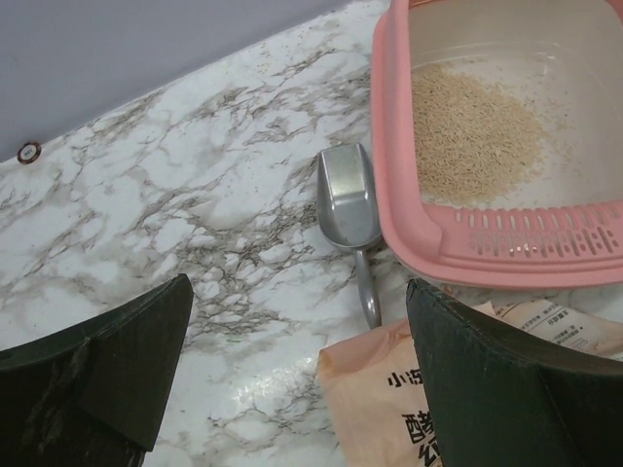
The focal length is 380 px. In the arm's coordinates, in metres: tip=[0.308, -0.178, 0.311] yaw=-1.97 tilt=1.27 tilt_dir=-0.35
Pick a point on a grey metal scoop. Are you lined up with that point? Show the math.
Grey metal scoop: pixel (347, 206)
Going straight down, the gripper lands at: (337, 340)
Offset right in the image ≈ 0.005 m
Offset up in the image ≈ 0.174 m
Image right, in the arm's axes = (cos(yaw), sin(yaw)) = (cos(-1.97), sin(-1.97)) = (-0.389, -0.921)
Image up, in the arm's axes = (-sin(yaw), cos(yaw)) = (0.921, -0.389)
Move = offset right × image right + offset up × image up = 0.005 × (-0.389, -0.921) + 0.174 × (0.921, -0.389) = (0.158, -0.072) m
Target = tip + move = (0.308, -0.178) + (0.158, -0.072) = (0.466, -0.250) m
Distance to move = √(0.158² + (-0.072)²) = 0.174 m
Lined up (within 0.02 m)? 0.174 ≥ 0.02, so no
